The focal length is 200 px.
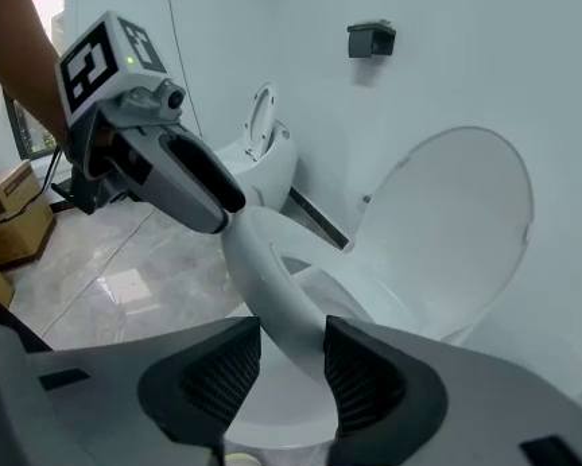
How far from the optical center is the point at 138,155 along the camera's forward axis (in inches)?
4.47

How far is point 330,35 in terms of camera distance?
0.760m

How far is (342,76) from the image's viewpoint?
2.635 feet

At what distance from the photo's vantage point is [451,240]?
0.348m

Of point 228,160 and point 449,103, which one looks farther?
point 228,160

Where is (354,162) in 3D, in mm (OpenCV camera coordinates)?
(310, -340, 928)

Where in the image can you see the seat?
(262,272)

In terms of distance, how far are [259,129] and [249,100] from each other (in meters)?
0.690

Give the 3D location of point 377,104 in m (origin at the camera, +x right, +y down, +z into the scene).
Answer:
(0.359, -0.527, 0.714)

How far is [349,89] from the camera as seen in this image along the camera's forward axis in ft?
2.638

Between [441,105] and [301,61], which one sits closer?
[441,105]

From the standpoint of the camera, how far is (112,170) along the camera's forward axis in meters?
0.130

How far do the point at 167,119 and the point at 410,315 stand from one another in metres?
0.555

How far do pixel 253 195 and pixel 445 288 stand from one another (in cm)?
87.7

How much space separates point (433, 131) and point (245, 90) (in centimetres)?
140.4

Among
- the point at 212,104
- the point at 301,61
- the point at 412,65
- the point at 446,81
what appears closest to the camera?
the point at 446,81

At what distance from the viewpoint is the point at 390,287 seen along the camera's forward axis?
0.469m

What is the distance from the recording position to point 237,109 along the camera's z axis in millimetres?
1450
